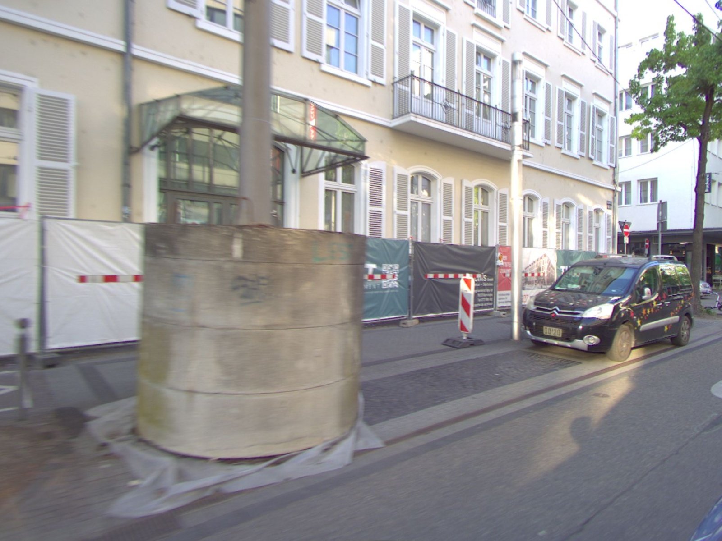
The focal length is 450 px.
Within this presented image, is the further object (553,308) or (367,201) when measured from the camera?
(367,201)

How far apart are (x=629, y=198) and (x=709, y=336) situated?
948 inches

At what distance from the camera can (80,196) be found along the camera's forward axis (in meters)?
7.34

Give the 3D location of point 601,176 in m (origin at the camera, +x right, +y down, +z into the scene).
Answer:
(10.24, -3.85, 18.47)

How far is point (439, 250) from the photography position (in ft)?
36.7

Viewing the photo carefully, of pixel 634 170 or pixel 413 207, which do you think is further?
pixel 634 170

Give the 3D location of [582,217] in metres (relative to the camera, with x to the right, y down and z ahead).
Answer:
(9.02, -2.09, 17.78)

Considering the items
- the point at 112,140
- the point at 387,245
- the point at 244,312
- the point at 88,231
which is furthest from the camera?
the point at 387,245

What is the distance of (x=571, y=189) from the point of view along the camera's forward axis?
16.9m

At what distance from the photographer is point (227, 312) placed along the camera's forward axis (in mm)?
3636

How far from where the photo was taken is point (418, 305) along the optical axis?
35.4 feet

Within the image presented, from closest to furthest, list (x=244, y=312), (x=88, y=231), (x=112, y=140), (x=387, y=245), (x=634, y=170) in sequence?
(x=244, y=312) → (x=88, y=231) → (x=112, y=140) → (x=387, y=245) → (x=634, y=170)

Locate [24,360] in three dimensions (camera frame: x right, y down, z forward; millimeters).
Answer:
(-4760, 1233, 6620)

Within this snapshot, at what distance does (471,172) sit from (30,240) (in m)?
10.7

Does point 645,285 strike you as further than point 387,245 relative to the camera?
No

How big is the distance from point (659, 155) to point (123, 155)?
3173 centimetres

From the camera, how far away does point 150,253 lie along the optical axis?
391cm

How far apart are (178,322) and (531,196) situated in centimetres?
1449

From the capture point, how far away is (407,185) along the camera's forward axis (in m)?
11.6

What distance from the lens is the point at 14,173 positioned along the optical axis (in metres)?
7.01

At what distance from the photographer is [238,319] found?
11.9 feet

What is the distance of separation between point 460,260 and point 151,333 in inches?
355

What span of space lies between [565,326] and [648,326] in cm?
167
